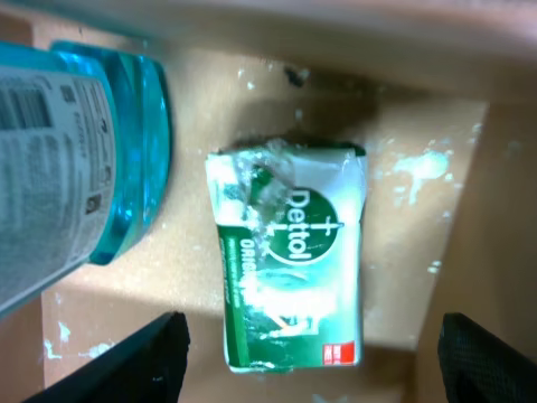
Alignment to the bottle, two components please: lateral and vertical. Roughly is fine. 6 centimetres to the left / 5 centimetres up
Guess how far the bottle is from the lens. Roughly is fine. approximately 9 centimetres
